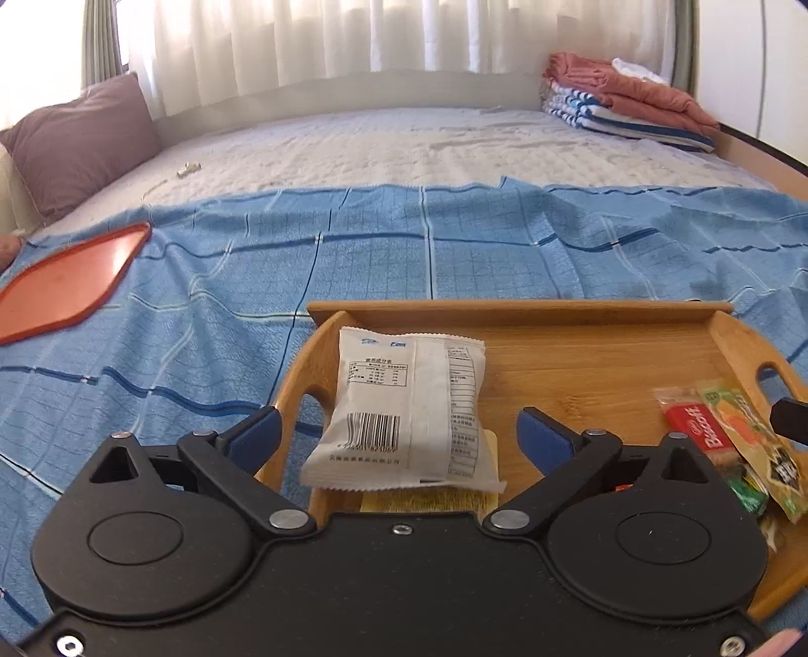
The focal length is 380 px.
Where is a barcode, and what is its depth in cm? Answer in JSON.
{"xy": [371, 432], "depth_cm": 16.8}
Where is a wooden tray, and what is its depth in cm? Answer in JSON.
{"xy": [590, 363], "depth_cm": 23.5}
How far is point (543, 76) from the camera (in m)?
1.156
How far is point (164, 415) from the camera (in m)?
0.206
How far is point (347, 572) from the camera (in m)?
0.048
